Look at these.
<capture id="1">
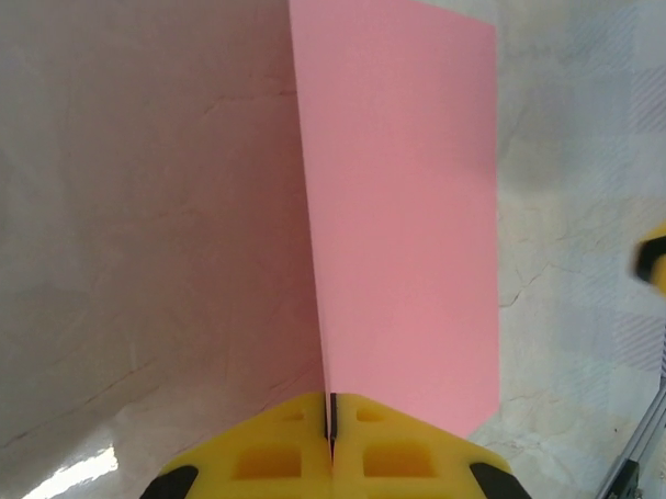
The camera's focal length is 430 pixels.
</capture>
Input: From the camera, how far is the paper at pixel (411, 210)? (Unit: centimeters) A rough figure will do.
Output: 16 centimetres.
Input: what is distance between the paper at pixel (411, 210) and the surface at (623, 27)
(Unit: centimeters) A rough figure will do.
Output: 29 centimetres.
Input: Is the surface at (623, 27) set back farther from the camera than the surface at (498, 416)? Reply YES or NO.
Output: YES.
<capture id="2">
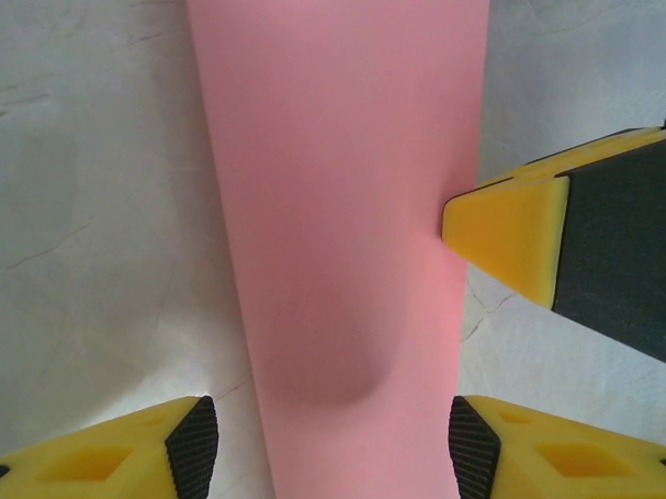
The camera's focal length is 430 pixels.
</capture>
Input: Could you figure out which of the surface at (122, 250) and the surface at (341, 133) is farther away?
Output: The surface at (341, 133).
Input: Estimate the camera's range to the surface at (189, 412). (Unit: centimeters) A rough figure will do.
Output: 8 centimetres.
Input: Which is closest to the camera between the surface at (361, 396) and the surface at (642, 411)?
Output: The surface at (361, 396).
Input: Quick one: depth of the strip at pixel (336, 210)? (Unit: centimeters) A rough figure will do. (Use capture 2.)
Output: 12 centimetres.
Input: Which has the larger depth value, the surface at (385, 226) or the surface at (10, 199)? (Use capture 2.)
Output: The surface at (385, 226).
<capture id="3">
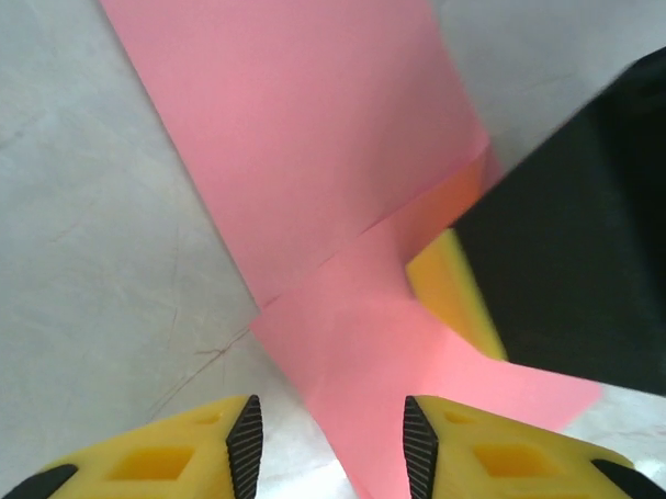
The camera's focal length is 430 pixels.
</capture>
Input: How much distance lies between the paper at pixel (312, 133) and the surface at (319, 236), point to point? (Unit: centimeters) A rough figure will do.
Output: 3 centimetres.
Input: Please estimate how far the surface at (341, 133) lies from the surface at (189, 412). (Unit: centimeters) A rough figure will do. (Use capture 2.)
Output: 8 centimetres.
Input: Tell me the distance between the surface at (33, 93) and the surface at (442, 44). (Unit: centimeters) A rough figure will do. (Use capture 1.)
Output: 14 centimetres.
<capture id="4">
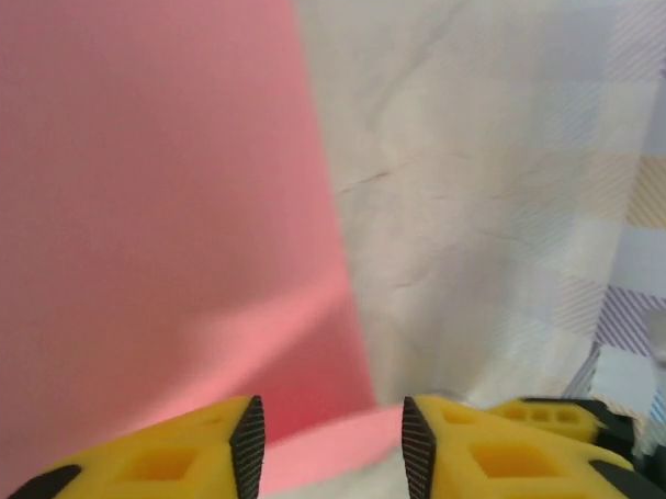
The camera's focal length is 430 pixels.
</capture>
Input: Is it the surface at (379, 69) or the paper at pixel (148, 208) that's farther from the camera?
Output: The surface at (379, 69).
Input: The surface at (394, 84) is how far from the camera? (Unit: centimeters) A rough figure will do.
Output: 13 centimetres.
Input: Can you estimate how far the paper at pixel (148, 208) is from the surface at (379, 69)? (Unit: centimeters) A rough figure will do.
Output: 8 centimetres.
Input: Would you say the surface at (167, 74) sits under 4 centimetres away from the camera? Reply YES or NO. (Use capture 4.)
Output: NO.
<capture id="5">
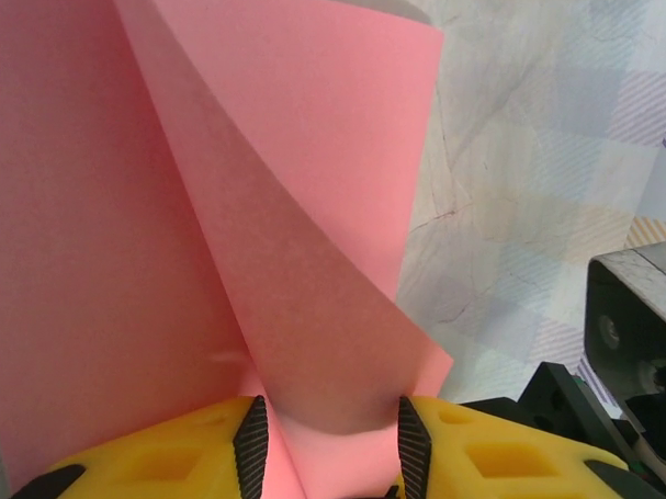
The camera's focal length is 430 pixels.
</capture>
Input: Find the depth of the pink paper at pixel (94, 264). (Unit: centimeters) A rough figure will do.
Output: 6 centimetres.
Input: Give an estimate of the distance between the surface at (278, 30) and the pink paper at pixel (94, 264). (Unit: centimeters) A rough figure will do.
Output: 5 centimetres.
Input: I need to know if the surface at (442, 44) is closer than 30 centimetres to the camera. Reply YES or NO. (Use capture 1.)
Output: YES.
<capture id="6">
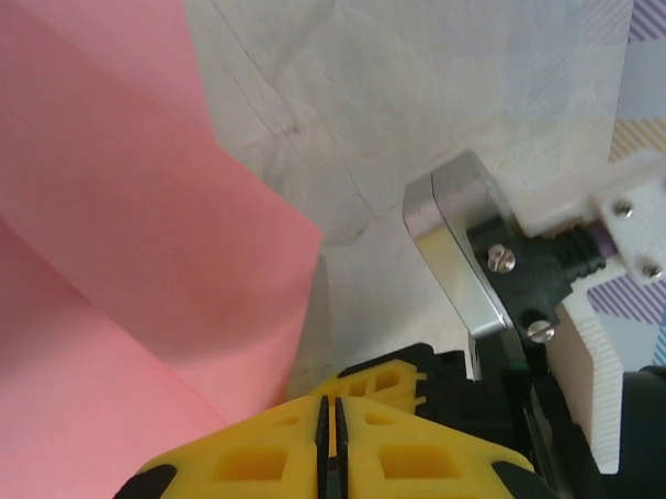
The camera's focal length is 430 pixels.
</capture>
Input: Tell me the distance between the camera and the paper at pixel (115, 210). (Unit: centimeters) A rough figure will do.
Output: 11 centimetres.
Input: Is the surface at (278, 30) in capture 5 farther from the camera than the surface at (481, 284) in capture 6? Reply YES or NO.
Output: NO.
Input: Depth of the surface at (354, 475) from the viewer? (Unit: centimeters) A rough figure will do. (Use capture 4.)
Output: 18 centimetres.
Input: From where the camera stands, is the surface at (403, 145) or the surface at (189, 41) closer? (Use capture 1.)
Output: The surface at (189, 41).
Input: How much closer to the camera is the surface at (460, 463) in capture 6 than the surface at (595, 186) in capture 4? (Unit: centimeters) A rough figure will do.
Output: 30 centimetres.
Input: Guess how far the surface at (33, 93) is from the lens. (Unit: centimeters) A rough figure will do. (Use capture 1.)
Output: 8 centimetres.
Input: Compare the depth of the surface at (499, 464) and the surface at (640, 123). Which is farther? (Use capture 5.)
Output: The surface at (640, 123).
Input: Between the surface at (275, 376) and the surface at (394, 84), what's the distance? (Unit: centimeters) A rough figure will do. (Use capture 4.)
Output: 10 centimetres.
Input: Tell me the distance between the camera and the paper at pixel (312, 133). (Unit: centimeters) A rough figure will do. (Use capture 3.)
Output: 13 centimetres.
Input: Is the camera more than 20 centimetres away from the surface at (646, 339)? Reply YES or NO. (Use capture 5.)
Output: NO.
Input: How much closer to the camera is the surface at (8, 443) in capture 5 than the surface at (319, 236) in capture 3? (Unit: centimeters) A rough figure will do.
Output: 7 centimetres.
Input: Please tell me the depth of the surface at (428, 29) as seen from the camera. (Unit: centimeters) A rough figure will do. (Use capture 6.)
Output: 19 centimetres.
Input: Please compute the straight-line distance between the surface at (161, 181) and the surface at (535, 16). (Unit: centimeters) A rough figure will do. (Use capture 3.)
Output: 14 centimetres.
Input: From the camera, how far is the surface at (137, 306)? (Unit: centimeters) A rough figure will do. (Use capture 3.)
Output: 12 centimetres.
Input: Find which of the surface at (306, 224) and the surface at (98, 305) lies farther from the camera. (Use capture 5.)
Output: The surface at (306, 224).
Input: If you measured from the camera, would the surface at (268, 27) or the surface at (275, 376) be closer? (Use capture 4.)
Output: The surface at (268, 27).
